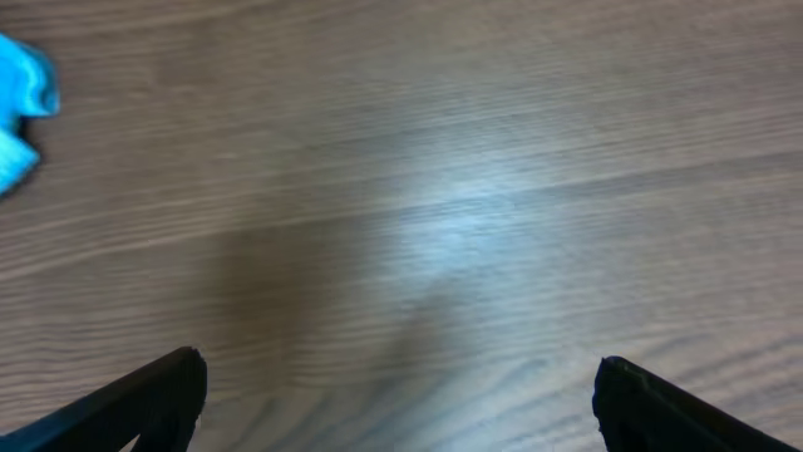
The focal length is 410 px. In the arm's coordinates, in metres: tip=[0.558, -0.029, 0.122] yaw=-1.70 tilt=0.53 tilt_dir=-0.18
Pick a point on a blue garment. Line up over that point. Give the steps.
Blue garment: at (29, 89)
Where the gripper would land: (393, 305)
Gap right in the picture ~ -0.187 m
Gap up in the picture ~ 0.109 m
Picture right, in the arm's axes = (cos(yaw), sin(yaw)) = (cos(-1.70), sin(-1.70)) = (-0.129, -0.992)
Picture up, in the arm's axes = (-sin(yaw), cos(yaw)) = (0.992, -0.129)
Move = gap right * picture right + gap up * picture up = -0.187 * (-0.129, -0.992) + 0.109 * (0.992, -0.129) = (0.132, 0.171) m
Target = tip + move = (0.558, -0.029) + (0.132, 0.171) = (0.690, 0.142) m
Distance to move = sqrt(0.132**2 + 0.171**2) = 0.216 m
Lined up before moving (within 0.02 m)? 0.216 >= 0.02, so no
